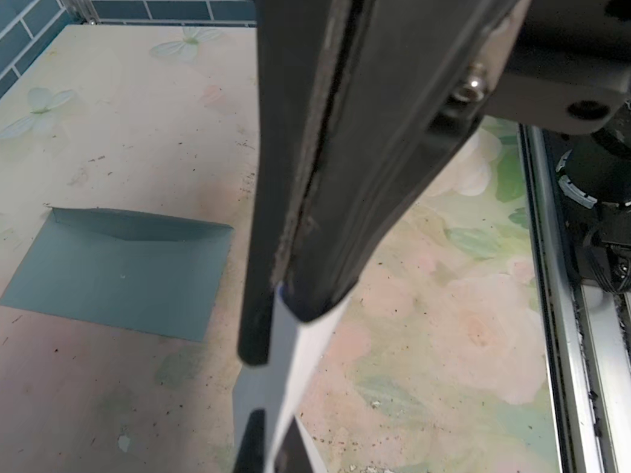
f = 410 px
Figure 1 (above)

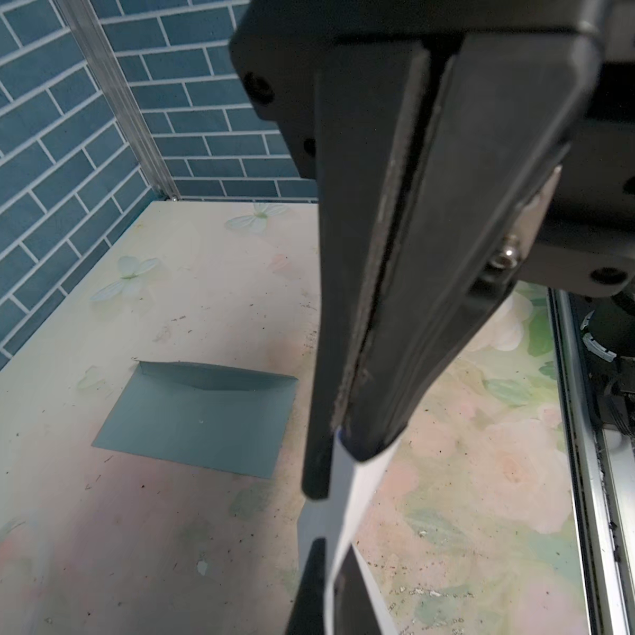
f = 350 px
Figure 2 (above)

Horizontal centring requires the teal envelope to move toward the right.
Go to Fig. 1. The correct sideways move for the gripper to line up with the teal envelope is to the left.
